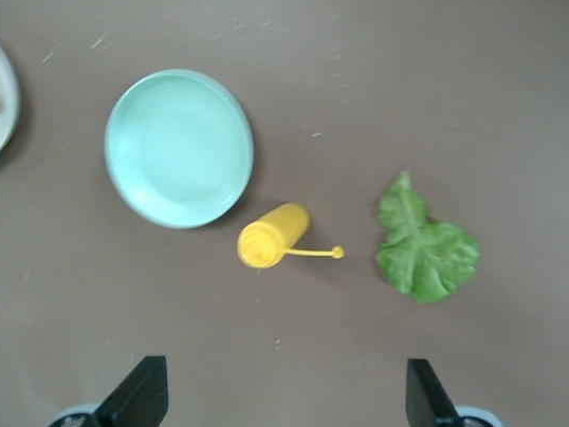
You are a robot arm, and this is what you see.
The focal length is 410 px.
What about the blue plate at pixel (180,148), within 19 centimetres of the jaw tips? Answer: no
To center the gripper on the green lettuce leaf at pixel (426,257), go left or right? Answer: Should be right.
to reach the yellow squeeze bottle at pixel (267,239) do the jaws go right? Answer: no
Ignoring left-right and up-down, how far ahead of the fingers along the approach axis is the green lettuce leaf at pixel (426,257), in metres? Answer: 0.353 metres in the pointing direction.
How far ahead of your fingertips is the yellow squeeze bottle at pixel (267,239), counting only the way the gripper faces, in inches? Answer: I'd say 9.3 inches.
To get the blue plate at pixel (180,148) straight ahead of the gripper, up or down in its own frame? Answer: It's up in the gripper's frame.
